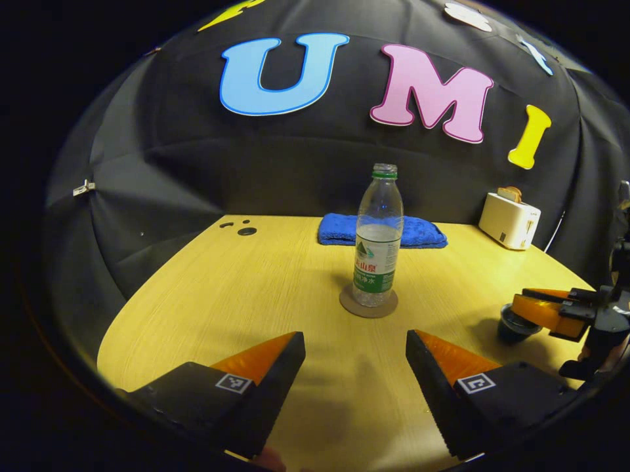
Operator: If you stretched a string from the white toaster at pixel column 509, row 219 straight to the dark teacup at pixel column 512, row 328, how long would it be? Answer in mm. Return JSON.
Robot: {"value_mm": 463}
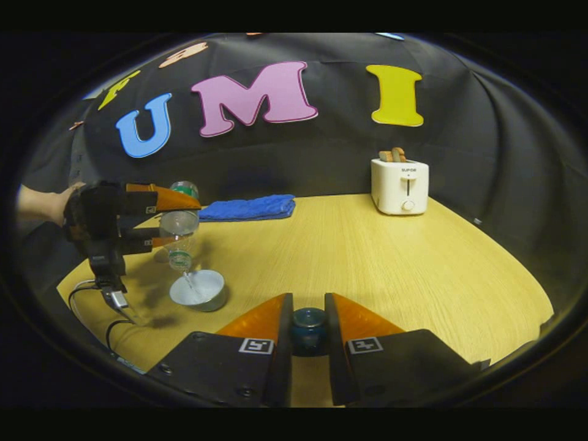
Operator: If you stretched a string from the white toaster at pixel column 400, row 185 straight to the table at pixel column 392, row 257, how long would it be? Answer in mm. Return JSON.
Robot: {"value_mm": 221}
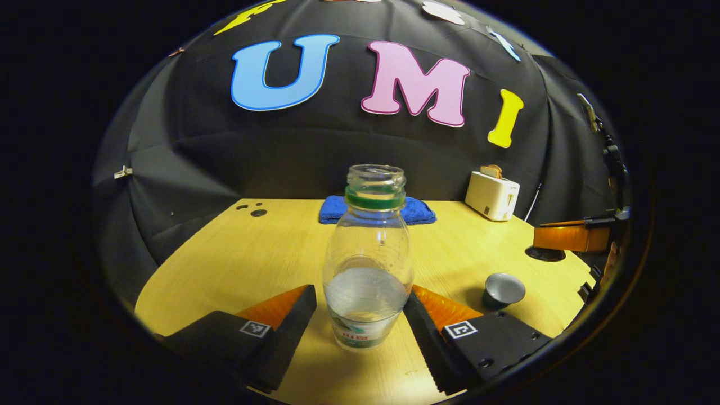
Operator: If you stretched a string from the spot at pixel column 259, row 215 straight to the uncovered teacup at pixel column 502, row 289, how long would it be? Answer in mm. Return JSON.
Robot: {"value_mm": 606}
